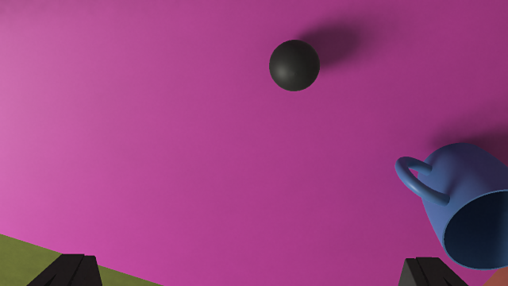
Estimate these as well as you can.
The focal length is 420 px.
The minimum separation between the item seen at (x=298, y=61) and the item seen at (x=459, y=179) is 0.097 m.
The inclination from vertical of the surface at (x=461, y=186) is 1°.
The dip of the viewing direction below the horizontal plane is 61°.
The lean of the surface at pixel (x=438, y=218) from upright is 1°.
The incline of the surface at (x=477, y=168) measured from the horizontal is 88°.
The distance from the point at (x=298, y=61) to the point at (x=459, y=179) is 0.158 m.
